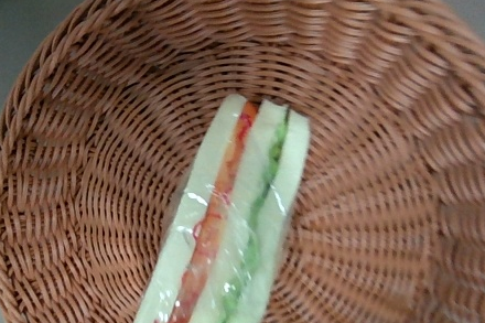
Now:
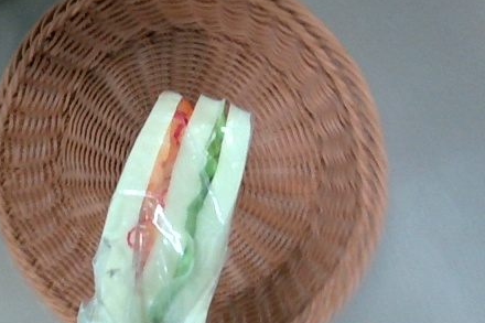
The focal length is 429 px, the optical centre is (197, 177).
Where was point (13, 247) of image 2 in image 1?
[10, 318]
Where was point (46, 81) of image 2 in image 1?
[69, 99]
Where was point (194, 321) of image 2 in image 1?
moved
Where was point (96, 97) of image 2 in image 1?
[133, 124]
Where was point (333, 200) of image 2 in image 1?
[455, 288]
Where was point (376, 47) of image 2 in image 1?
out of view
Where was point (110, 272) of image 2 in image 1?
moved
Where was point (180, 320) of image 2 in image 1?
moved
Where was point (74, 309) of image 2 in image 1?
out of view
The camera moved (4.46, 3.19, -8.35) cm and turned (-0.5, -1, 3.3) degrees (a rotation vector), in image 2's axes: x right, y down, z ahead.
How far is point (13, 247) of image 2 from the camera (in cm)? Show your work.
Same point in image 1: (10, 318)
Lens distortion: small
Without the rotation = (10, 318) rotated by (0.5, 1, -3.3) degrees = (28, 323)
Parallax in y = 323 - 247 = 76 px
Pixels from centre = 323 - 177 = 146 px
Depth = (focal length × move down - pixels from centre × move ahead) / parallax = (429 × 3.19 - 146 × (-8.35)) / 76 = (1368.51 - (-1219.1)) / 76 = 2587.61 / 76 = 34.0 cm
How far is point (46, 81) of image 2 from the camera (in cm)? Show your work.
Same point in image 1: (69, 99)
Lens distortion: small
Without the rotation = (69, 99) rotated by (0.5, 1, -3.3) degrees = (73, 103)
Parallax in x = 73 - 46 = 27 px
Pixels from centre = 73 - 197 = -124 px
Depth = (focal length × move right - pixels from centre × move ahead) / parallax = (429 × 4.46 - (-124) × (-8.35)) / 27 = (1913.34 - 1035.4) / 27 = 877.94 / 27 = 32.5 cm
